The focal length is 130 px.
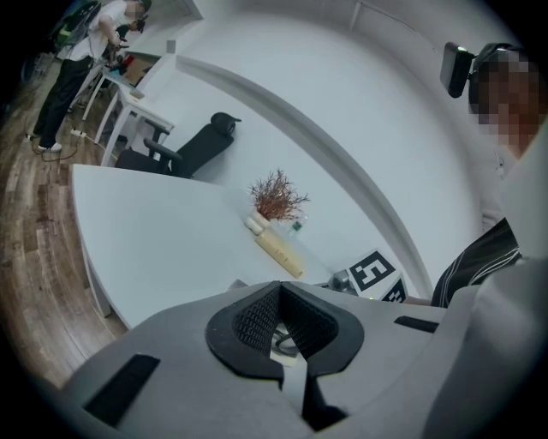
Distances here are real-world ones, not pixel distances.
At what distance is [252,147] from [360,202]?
998mm

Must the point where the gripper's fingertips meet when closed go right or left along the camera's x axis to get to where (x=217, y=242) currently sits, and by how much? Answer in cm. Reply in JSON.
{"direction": "left", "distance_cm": 15.6}

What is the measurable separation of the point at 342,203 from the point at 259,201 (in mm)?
767

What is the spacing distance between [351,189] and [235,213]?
2.989 ft

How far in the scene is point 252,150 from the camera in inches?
38.02

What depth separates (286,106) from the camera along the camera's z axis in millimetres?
800

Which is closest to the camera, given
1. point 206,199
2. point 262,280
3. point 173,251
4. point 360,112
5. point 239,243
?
point 173,251

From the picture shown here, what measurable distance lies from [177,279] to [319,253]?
1.05 metres

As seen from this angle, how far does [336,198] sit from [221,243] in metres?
0.93

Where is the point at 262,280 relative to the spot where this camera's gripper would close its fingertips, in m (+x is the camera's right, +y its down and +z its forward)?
(-0.043, 0.112, 0.214)

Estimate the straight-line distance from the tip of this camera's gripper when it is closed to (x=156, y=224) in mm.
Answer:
255

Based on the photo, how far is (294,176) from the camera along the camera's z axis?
973mm

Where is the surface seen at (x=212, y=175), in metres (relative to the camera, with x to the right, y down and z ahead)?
(-0.541, -0.376, 1.021)

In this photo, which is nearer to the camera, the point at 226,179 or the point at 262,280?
the point at 262,280

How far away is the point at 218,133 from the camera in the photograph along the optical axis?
0.87 m

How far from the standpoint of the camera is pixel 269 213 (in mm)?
510

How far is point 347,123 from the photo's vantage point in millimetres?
735

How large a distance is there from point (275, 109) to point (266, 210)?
3.145ft

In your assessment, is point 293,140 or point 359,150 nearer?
point 359,150

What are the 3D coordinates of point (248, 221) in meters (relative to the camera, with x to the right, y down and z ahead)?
(-0.109, 0.011, 0.520)

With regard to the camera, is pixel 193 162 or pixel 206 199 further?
pixel 193 162

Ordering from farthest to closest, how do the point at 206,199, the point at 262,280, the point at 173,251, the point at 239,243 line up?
the point at 206,199
the point at 239,243
the point at 262,280
the point at 173,251

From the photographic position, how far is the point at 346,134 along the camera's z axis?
75.1cm

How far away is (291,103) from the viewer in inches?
29.54

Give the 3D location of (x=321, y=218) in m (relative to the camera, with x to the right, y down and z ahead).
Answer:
(0.369, -0.005, 1.005)

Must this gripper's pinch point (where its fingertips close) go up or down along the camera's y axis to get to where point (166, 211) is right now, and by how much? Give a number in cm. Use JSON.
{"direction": "up", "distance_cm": 7.0}

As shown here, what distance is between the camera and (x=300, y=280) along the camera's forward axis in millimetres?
481
